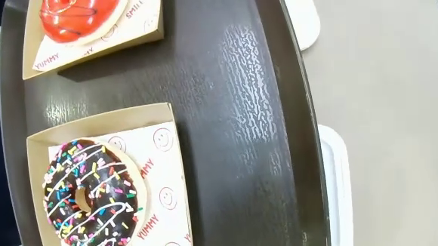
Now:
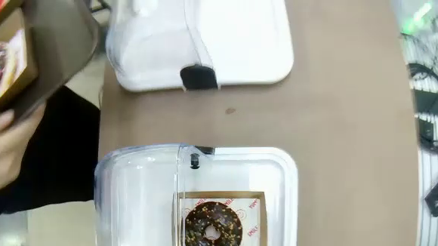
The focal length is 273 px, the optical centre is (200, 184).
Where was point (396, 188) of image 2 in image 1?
out of view
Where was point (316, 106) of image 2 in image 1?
[357, 69]
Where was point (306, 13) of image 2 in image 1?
out of view
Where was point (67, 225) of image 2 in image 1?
hidden
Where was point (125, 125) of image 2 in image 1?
hidden
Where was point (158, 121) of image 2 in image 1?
hidden
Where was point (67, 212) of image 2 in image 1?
hidden
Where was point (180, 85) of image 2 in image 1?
hidden
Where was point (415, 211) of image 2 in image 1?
out of view
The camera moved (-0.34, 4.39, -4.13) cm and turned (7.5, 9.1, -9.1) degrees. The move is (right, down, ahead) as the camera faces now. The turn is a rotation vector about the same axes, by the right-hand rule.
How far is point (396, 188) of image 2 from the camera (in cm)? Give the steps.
In image 1: out of view, so can't triangulate
Estimated depth ≈ 39.6 cm
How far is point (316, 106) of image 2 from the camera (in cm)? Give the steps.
In image 1: (357, 69)
Lens distortion: too large to triangulate
Estimated depth ≈ 41.8 cm
